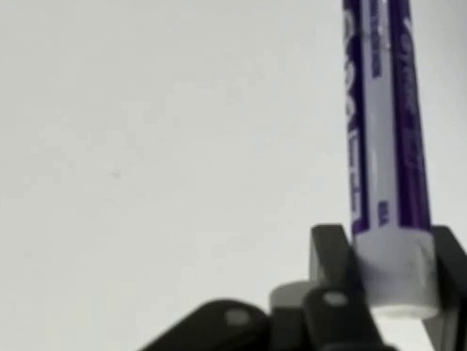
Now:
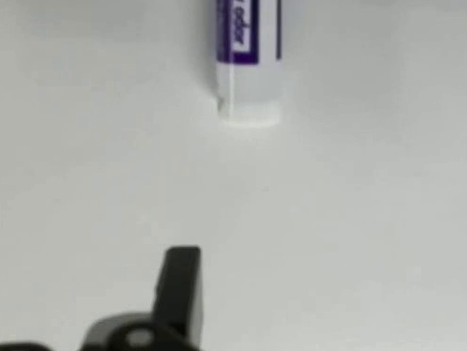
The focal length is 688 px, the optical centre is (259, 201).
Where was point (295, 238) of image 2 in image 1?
hidden
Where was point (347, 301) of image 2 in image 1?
out of view
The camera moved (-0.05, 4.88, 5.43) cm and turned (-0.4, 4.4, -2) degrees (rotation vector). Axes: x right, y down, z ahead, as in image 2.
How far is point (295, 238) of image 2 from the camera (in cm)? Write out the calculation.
Match in image 1: hidden, so can't triangulate
Estimated depth: about 22.6 cm
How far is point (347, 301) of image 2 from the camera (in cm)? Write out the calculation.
Match in image 1: out of view, so can't triangulate
Estimated depth: about 23.5 cm
